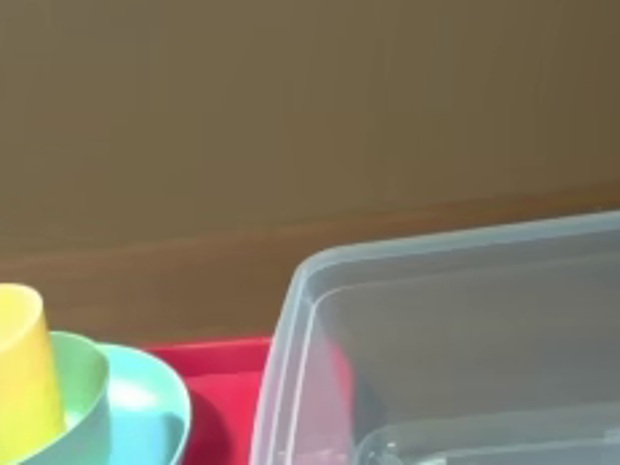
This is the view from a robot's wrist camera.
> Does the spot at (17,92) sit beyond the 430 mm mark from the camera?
Yes
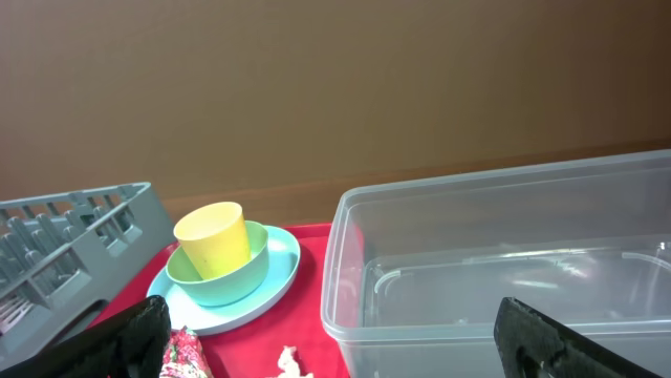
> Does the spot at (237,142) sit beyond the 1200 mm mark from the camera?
No
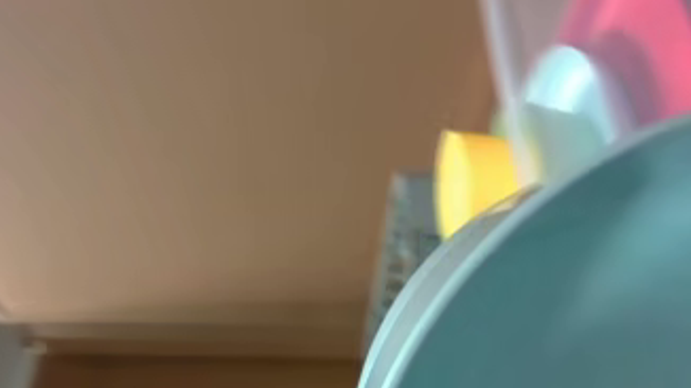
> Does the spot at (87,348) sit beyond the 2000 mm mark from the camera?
No
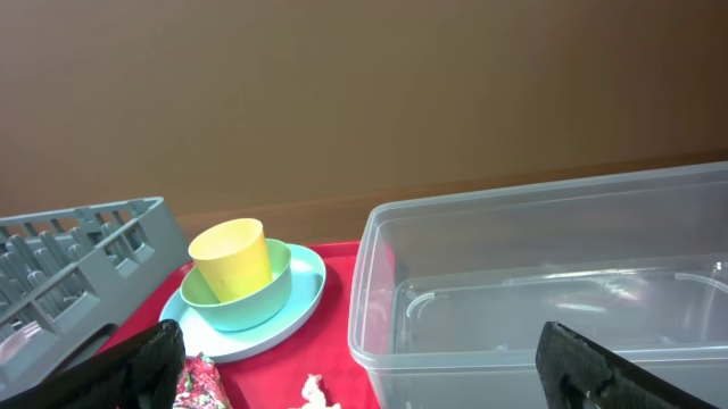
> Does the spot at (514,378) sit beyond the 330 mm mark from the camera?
No
